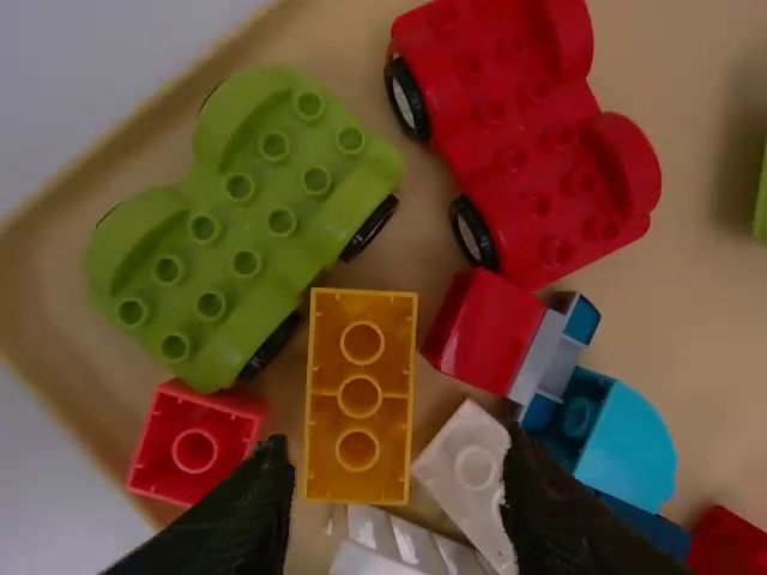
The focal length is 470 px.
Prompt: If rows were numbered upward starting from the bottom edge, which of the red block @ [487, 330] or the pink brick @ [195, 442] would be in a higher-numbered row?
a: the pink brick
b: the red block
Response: b

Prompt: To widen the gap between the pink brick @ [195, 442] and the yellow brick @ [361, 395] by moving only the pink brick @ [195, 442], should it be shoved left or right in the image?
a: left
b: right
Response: a

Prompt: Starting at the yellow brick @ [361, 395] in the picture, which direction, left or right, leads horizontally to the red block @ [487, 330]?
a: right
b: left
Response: a

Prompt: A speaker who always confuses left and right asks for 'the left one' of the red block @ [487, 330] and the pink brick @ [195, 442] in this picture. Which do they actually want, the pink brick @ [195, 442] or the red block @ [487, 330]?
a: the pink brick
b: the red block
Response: b

